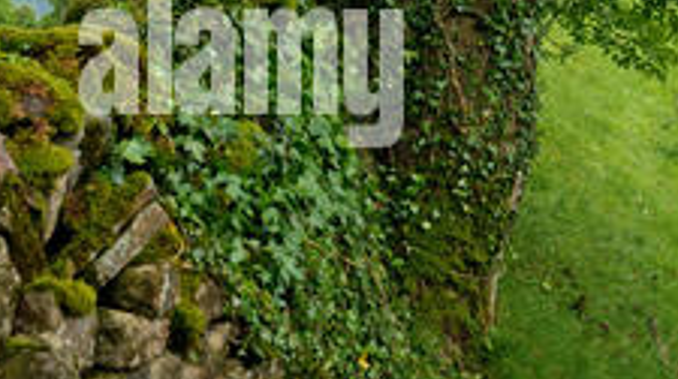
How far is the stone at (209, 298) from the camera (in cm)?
446.9
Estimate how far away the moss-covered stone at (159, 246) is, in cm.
419.9
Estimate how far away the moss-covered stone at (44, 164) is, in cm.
371.5
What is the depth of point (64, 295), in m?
3.43
